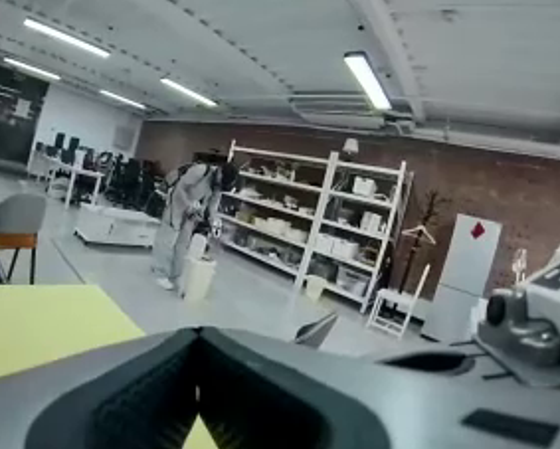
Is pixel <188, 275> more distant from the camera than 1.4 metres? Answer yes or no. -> yes
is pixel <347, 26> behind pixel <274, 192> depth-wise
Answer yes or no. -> no
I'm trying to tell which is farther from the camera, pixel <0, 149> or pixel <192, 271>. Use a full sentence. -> Of pixel <0, 149> and pixel <192, 271>, the one farther from the camera is pixel <0, 149>.
